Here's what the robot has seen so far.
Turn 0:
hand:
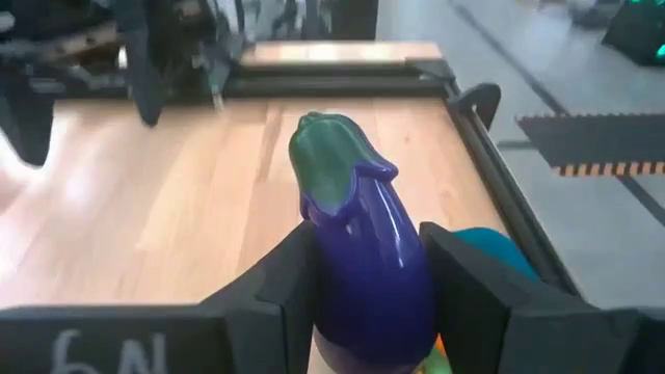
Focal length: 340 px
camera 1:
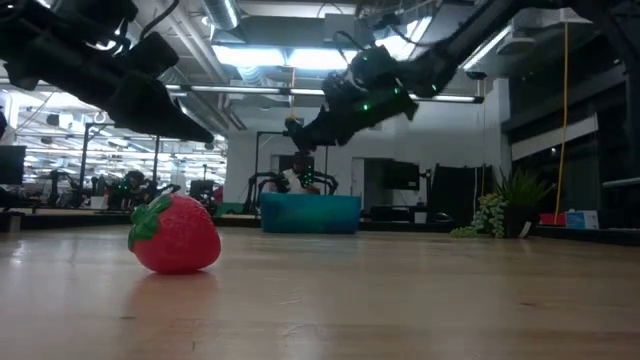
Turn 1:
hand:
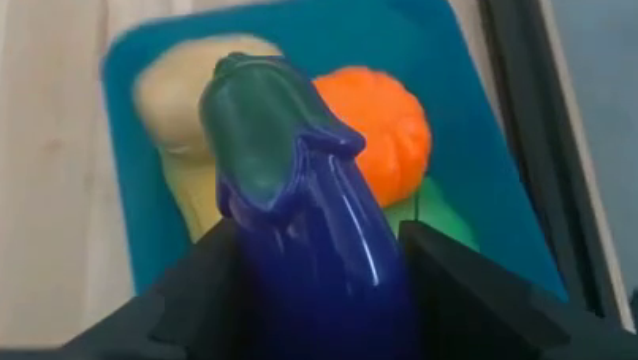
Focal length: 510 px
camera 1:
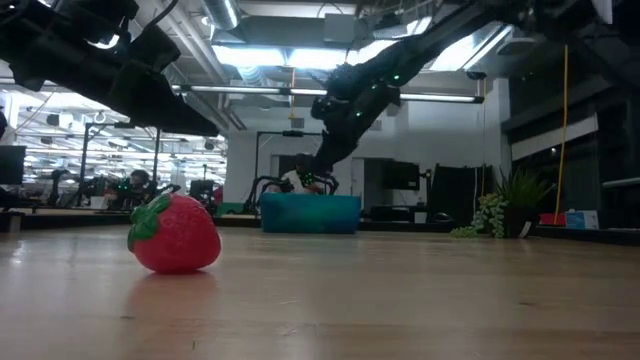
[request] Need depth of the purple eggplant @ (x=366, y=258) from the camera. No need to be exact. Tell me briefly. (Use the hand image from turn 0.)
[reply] Depth: 8 centimetres.
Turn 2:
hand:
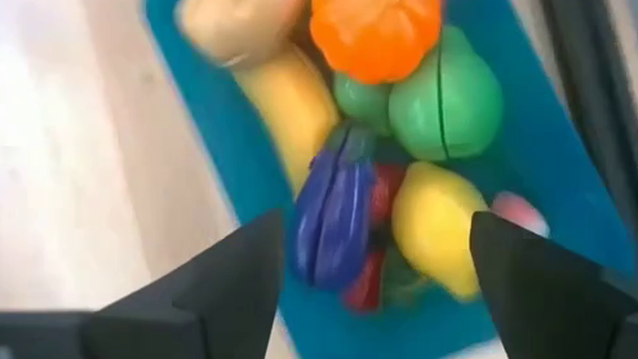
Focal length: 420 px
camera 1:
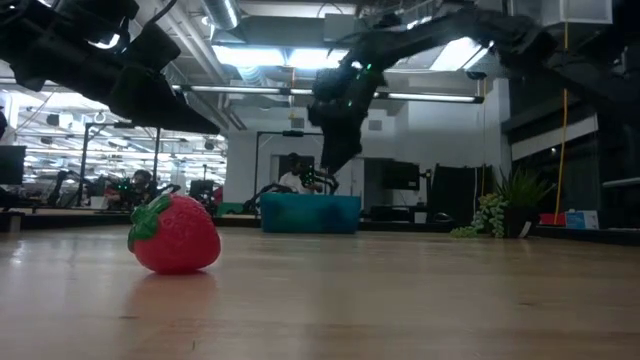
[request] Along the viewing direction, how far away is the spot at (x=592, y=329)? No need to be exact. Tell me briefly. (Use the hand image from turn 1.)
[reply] Approximately 7 centimetres.
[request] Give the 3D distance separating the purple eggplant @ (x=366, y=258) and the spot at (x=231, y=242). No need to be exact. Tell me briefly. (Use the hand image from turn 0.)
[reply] The distance is about 24 centimetres.
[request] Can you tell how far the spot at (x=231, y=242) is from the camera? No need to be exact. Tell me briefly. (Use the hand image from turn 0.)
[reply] Close to 30 centimetres.
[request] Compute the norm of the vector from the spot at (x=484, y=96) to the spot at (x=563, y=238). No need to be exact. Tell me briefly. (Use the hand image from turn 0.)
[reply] It's about 126 centimetres.
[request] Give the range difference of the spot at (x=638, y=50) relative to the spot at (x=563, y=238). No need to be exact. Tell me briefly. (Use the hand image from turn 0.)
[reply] Something like 101 centimetres.
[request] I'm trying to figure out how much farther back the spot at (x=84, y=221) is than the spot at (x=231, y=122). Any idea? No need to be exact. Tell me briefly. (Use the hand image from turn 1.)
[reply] About 13 centimetres.
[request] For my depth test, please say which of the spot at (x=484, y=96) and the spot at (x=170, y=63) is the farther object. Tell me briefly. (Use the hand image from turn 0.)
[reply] That's the spot at (x=484, y=96).
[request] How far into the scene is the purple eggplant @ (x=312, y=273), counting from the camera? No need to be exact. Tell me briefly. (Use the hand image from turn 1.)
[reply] The purple eggplant @ (x=312, y=273) sits about 8 centimetres away.
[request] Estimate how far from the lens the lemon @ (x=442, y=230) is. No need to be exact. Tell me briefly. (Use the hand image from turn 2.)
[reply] It's about 16 centimetres away.
